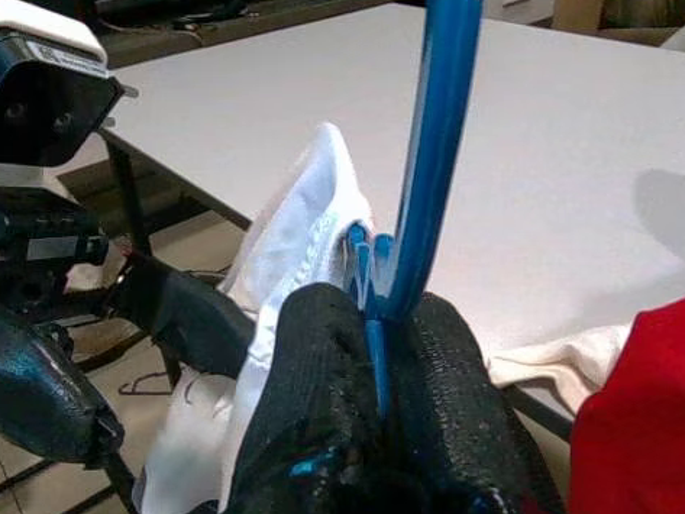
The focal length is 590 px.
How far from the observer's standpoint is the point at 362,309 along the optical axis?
0.085 m

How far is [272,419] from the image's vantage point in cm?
6.2

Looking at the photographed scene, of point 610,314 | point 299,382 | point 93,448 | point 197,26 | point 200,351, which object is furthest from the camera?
point 197,26

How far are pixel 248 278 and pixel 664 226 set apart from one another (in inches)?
14.14

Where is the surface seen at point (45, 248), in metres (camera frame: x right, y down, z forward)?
(-0.093, -0.003, 0.178)

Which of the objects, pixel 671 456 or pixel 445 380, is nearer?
pixel 445 380

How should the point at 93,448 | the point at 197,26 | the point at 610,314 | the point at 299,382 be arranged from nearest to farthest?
the point at 299,382, the point at 93,448, the point at 610,314, the point at 197,26

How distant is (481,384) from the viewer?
67mm

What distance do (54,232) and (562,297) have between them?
0.301 metres

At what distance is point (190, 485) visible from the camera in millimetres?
193

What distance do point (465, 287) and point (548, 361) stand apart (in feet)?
0.294

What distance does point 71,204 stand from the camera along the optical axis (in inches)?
7.75

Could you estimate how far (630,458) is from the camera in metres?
0.238

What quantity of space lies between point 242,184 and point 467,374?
44.7 cm

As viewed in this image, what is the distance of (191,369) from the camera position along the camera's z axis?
0.652 ft

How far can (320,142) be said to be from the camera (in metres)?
0.180

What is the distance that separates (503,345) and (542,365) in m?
0.036

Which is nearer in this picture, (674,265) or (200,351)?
(200,351)

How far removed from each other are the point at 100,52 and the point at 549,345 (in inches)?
9.94

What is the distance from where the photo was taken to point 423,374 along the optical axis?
0.218ft

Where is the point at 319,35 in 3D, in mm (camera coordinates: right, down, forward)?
(-36, -335, 885)

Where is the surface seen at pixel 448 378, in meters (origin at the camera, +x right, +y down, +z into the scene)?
(0.012, 0.014, 0.066)

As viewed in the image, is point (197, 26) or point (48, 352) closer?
point (48, 352)
